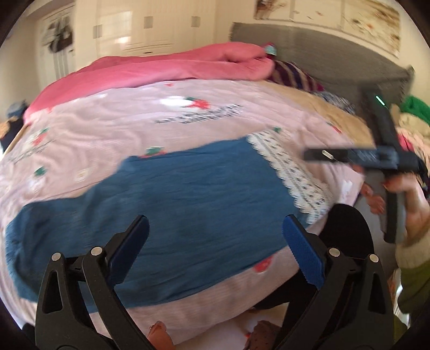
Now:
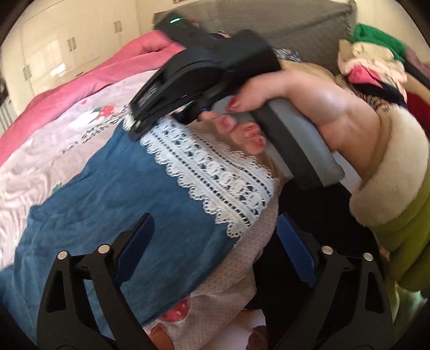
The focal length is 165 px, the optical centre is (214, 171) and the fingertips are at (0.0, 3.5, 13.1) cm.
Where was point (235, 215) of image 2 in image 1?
[312, 211]
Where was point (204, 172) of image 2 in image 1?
[298, 183]
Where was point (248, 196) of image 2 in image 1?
[321, 203]
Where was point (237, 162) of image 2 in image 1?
[318, 184]
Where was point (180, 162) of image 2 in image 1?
[285, 172]
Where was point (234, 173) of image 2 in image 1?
[315, 189]
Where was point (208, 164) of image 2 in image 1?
[301, 179]
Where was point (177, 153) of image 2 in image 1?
[285, 167]
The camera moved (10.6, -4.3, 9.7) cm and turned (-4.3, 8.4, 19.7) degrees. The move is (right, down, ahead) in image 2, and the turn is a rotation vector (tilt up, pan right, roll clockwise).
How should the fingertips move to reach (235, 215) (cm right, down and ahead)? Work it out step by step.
Same point in image 1: (312, 211)
Lens distortion: too large to triangulate
Depth ≈ 14.1 cm
Right of the camera = (x - centre x) · depth / focal length = (235 - 214) · 14.1 / 165 = 1.8 cm
Down from the camera = (y - centre y) · depth / focal length = (215 - 171) · 14.1 / 165 = 3.8 cm
From the fingertips = (right, down, depth) - fingertips = (1.8, 3.8, 14.1) - (0.0, 3.5, 13.1) = (1.8, 0.3, 1.0) cm
Between the fingers? maybe
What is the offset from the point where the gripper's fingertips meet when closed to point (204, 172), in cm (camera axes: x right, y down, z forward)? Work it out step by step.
Same point in image 1: (298, 183)
Lens distortion: too large to triangulate
Depth ≈ 16.4 cm
Right of the camera = (x - centre x) · depth / focal length = (204 - 214) · 16.4 / 165 = -1.0 cm
Down from the camera = (y - centre y) · depth / focal length = (172 - 171) · 16.4 / 165 = 0.1 cm
From the fingertips = (right, down, depth) - fingertips = (-1.0, 0.1, 16.4) - (0.0, 3.5, 13.1) = (-1.0, -3.4, 3.3) cm
Between the fingers? no
